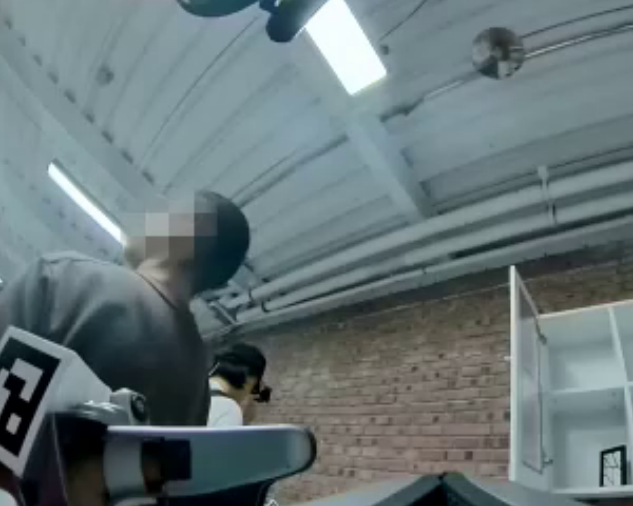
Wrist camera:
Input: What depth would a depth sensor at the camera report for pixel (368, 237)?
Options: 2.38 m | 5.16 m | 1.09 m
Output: 2.38 m
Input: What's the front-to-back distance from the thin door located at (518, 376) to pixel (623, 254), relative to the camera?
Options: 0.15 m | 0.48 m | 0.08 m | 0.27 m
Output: 0.48 m
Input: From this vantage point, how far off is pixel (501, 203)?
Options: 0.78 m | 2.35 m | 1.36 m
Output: 1.36 m
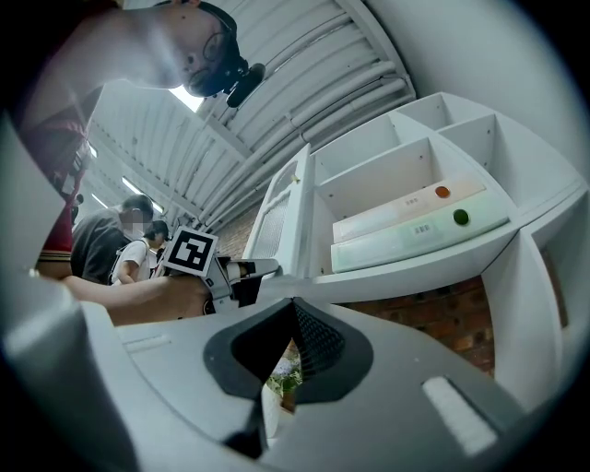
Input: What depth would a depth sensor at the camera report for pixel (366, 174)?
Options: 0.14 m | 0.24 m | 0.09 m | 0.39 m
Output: 0.39 m
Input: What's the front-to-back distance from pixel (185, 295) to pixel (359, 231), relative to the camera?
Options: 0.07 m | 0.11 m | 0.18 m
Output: 0.11 m
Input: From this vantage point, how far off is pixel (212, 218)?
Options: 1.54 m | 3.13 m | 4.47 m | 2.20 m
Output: 2.20 m
